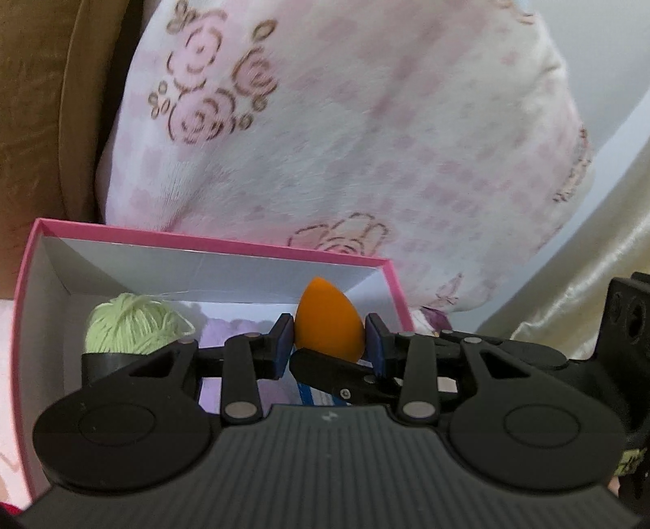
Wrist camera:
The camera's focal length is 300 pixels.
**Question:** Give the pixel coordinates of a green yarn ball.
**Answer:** (131, 323)

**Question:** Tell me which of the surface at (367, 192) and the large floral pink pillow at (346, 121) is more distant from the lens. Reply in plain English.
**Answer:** The surface at (367, 192) is deeper.

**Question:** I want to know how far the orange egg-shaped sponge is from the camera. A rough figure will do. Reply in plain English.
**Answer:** About 6 inches.

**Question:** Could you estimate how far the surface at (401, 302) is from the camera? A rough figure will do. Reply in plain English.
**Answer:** Approximately 10 inches.

